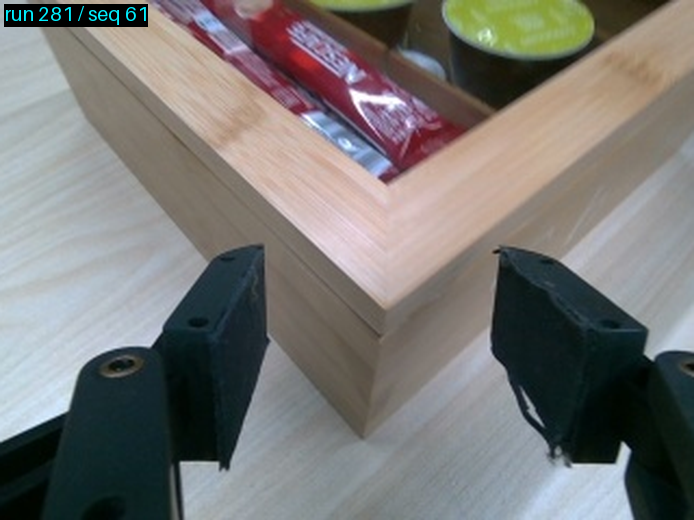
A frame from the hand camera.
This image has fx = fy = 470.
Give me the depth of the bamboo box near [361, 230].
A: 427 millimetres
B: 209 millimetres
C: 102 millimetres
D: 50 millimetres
C: 102 millimetres
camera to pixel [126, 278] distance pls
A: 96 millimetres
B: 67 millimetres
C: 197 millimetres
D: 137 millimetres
C: 197 millimetres
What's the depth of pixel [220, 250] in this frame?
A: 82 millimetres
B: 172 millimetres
B: 172 millimetres
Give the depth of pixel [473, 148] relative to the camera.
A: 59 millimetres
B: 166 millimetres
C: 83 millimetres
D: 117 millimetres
D: 117 millimetres
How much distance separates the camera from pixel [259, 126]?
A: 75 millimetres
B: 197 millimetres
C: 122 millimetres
C: 122 millimetres
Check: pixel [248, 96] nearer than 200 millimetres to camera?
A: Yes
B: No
A: Yes
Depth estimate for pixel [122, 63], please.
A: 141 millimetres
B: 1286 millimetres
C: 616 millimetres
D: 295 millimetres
A: 141 millimetres
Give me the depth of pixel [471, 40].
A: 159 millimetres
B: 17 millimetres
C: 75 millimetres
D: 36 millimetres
A: 159 millimetres
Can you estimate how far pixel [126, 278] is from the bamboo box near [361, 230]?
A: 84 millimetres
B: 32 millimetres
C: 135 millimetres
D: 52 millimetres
C: 135 millimetres
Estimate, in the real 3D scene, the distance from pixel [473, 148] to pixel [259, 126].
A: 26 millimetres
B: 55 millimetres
B: 55 millimetres
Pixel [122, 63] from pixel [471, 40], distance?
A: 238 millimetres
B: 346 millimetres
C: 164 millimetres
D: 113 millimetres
D: 113 millimetres
